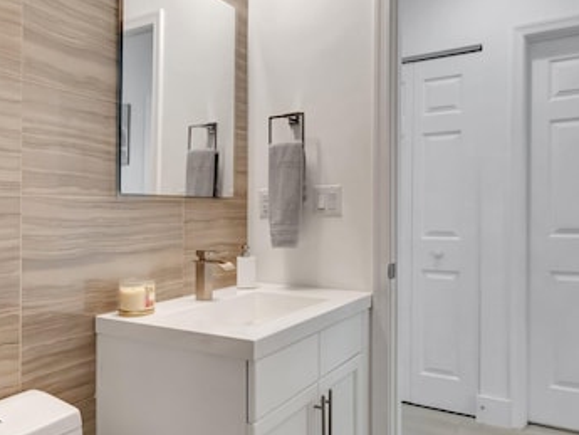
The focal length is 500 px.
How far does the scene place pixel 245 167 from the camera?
204 centimetres

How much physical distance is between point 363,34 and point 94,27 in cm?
90

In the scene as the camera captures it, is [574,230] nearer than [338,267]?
No

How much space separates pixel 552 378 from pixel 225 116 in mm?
2024

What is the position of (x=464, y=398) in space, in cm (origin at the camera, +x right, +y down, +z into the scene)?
(91, 94, 261)

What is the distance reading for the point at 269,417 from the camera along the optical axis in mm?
1215

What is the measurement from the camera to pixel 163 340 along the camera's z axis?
4.20 ft

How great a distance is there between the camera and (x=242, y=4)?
2.03 metres

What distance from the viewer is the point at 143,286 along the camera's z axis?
1.45m

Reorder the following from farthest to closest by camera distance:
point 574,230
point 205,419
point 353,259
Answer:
point 574,230, point 353,259, point 205,419

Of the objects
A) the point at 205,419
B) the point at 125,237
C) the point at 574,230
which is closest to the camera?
the point at 205,419

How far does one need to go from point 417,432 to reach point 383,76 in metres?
1.71

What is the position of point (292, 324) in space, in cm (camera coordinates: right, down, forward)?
(1, 28, 130)

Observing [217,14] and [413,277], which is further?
[413,277]

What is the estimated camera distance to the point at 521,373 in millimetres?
2475

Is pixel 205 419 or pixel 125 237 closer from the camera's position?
pixel 205 419

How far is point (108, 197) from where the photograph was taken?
1.48 m

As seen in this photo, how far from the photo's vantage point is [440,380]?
269 centimetres

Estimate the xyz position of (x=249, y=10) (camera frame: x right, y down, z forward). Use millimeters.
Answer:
(-164, -842, 2053)

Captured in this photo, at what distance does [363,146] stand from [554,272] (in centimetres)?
135

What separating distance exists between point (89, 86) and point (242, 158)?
0.72 meters

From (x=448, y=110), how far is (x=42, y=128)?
2.05m

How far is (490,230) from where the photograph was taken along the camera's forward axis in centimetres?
253
